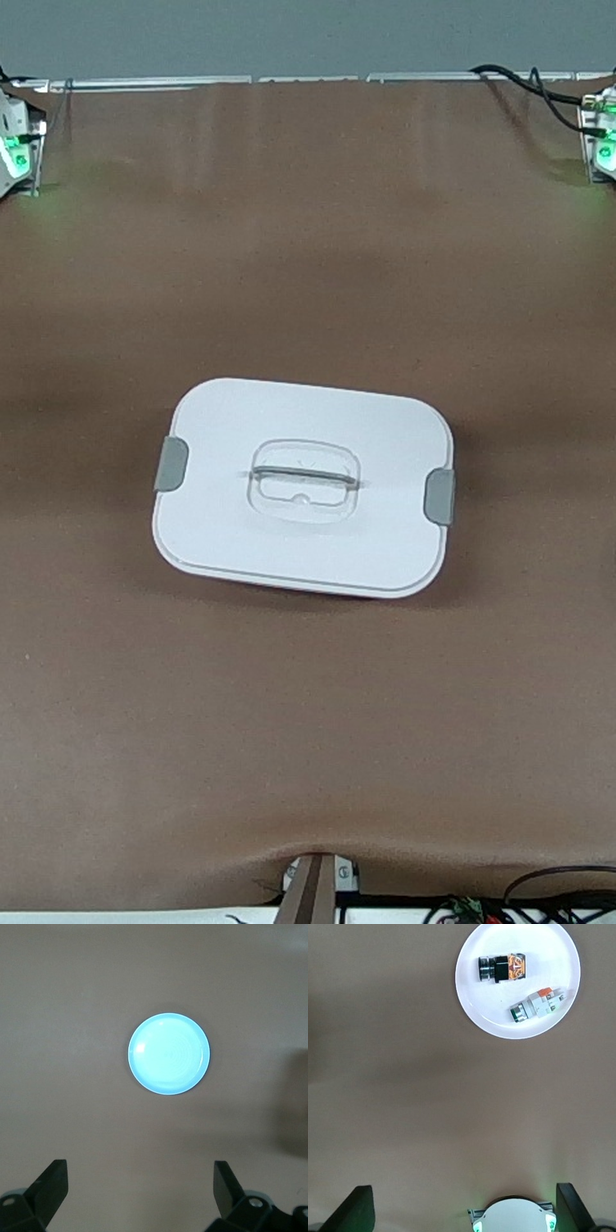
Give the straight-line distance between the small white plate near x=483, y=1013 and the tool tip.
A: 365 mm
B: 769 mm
A
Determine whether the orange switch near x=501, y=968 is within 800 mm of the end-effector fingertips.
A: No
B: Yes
B
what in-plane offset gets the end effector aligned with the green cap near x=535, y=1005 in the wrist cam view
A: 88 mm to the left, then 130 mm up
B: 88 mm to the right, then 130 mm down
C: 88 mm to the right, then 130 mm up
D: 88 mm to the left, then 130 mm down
C
